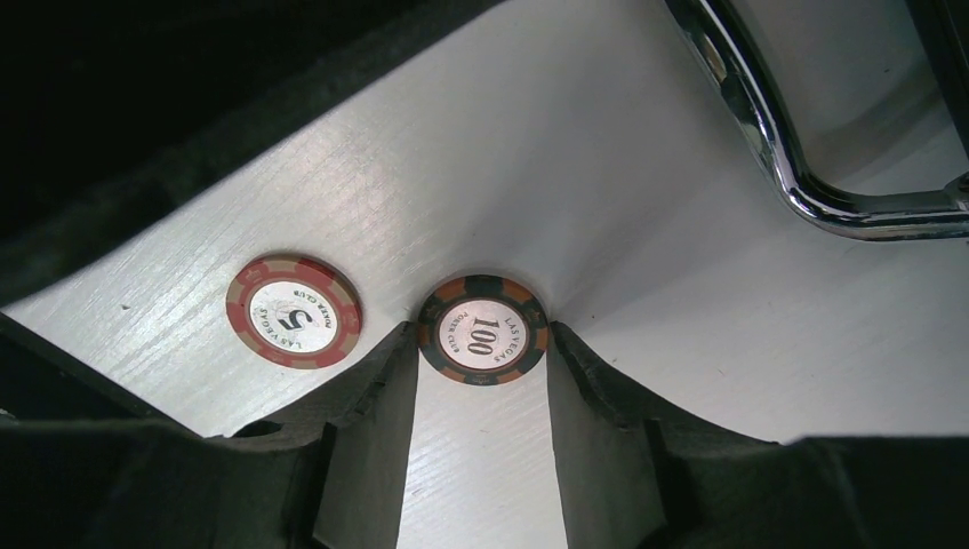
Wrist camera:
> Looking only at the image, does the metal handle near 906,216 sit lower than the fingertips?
No.
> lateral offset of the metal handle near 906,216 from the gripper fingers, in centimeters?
For the metal handle near 906,216: 9cm to the right.
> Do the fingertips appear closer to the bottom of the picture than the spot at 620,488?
No.
